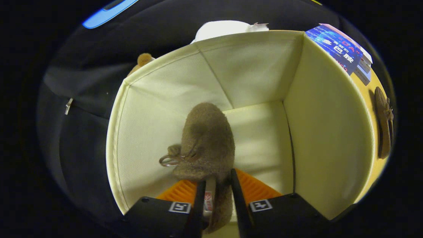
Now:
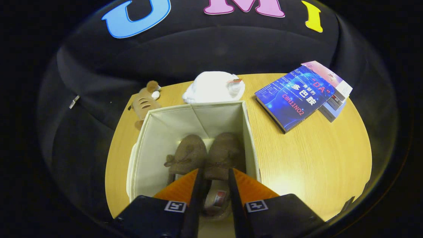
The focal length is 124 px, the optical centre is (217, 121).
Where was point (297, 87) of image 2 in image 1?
[329, 42]
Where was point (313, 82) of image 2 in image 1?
[341, 40]
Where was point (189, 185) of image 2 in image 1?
on the gripper
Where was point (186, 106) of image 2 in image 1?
[188, 50]
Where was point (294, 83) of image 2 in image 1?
[323, 38]
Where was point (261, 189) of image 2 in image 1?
on the gripper
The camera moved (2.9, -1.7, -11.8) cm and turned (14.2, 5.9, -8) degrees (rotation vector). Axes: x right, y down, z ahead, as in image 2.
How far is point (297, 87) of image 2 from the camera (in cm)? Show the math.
Match in image 1: (329, 42)
Lens distortion: too large to triangulate
Depth ≈ 33.4 cm
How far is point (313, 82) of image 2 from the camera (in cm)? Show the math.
Match in image 1: (341, 40)
Lens distortion: too large to triangulate
Depth ≈ 31.5 cm
